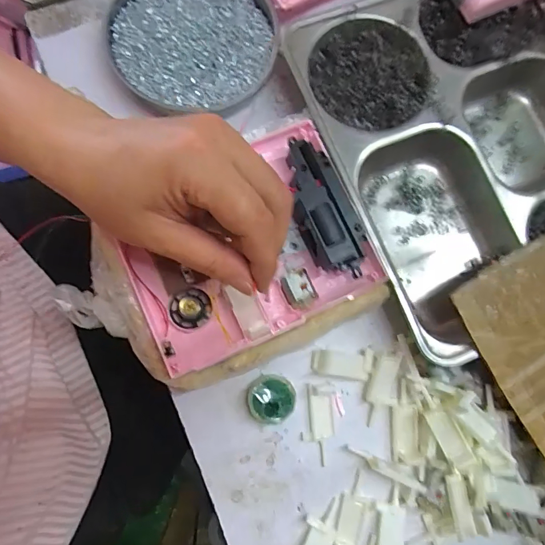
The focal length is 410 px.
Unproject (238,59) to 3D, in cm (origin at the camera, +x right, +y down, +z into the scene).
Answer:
(-2.8, -17.6, 33.8)

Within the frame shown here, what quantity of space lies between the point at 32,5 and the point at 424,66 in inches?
12.76

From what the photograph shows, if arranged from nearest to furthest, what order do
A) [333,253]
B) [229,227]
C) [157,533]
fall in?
[229,227] < [333,253] < [157,533]

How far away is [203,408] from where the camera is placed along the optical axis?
0.30 meters

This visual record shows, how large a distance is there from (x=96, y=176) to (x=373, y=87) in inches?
9.06

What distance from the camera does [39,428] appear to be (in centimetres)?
30.7

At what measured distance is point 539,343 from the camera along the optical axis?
285 mm

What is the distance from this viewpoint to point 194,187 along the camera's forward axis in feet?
0.60

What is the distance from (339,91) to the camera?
1.065ft

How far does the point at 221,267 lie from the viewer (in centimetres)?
21.0

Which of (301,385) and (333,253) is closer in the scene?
(333,253)

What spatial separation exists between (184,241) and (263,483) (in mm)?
193

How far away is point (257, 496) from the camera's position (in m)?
0.29

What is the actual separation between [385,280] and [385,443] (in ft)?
0.41

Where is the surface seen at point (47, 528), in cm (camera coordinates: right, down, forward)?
(-17.0, 19.3, 30.9)

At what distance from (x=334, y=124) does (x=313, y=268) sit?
115 mm

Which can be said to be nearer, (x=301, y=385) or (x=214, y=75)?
(x=301, y=385)

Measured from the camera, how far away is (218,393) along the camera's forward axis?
0.997 ft

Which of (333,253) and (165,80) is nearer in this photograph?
(333,253)

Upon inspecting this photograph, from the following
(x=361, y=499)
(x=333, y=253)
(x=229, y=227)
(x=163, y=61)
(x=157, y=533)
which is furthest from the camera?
(x=157, y=533)

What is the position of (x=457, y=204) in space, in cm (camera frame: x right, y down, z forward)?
(15.2, -5.6, 33.7)

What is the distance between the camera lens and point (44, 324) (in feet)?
1.12

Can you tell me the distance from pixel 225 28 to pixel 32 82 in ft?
0.57
